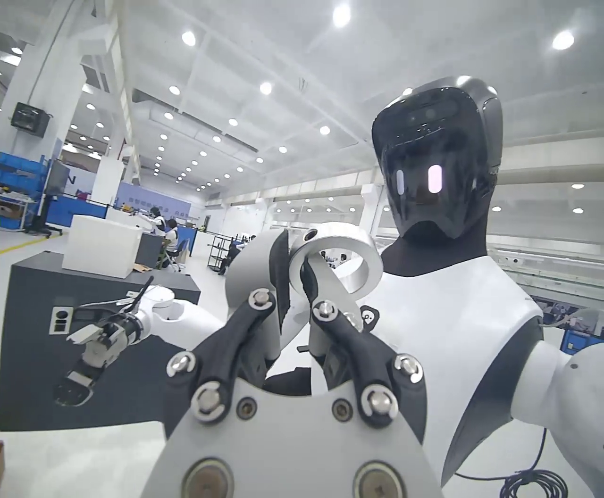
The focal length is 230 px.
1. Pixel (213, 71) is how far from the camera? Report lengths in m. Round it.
Pixel (213, 71) sits 4.54m from the camera.
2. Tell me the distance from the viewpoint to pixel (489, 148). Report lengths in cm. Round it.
Relative to the camera, pixel (489, 148) sits at a depth of 26cm.
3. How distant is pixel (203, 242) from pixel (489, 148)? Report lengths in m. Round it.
The vector from pixel (489, 148) to pixel (203, 242) has a length of 6.96m.
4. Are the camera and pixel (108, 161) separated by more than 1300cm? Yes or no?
No
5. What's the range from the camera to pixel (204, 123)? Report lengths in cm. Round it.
The distance between the lens and pixel (204, 123) is 655cm.
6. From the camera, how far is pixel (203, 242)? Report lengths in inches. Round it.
Looking through the camera, pixel (203, 242) is about 259in away.
